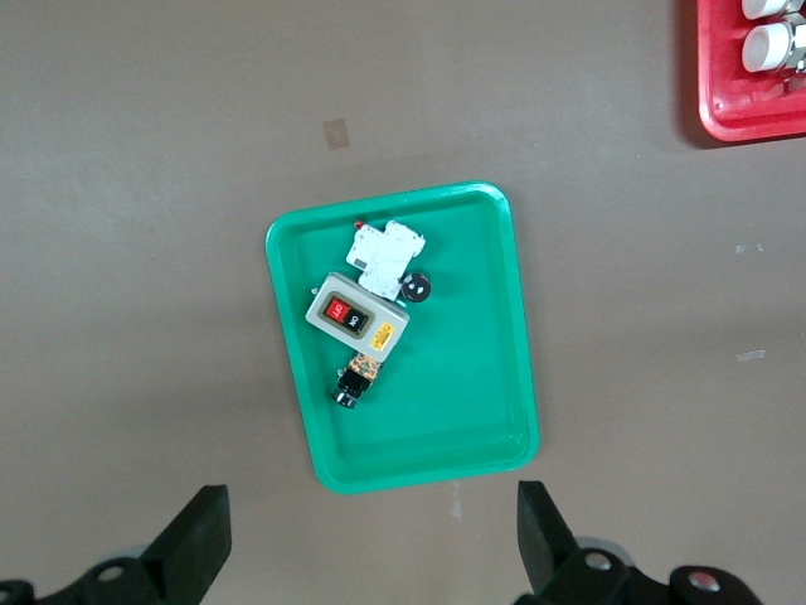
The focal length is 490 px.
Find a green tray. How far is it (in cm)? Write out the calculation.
Pixel: (498, 405)
Endpoints: (382, 196), (427, 481)
Apparent span = sqrt((427 - 382)^2 + (481 - 196)^2) = 289 px
True span ≈ 33.0 cm
Distance from the camera = focal length * true span / apparent span = 490 * 33.0 / 289 = 56.0 cm
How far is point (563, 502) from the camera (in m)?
0.605
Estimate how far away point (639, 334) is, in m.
0.564
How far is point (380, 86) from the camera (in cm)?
51.1
